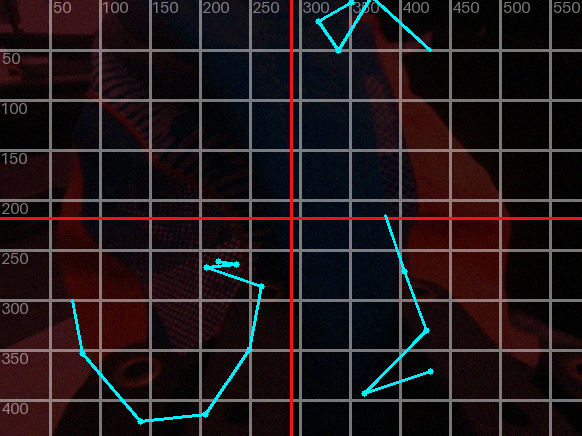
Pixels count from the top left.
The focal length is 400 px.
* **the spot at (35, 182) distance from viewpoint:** 1645 mm
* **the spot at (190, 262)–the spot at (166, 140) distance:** 34 mm
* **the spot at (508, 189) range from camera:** 1089 mm
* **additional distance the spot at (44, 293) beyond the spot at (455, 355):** 1371 mm
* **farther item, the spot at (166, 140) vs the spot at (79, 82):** the spot at (79, 82)
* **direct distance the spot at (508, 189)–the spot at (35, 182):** 1778 mm
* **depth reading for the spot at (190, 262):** 107 mm
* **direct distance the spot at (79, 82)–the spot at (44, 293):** 814 mm
